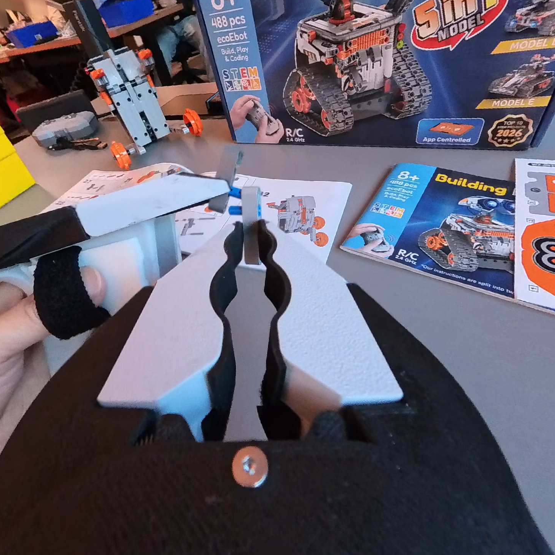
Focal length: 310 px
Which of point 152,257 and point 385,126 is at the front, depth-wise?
point 152,257

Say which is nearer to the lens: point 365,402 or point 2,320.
point 365,402

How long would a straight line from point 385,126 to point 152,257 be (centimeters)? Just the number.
28.2

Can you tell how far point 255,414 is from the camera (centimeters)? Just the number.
17.7

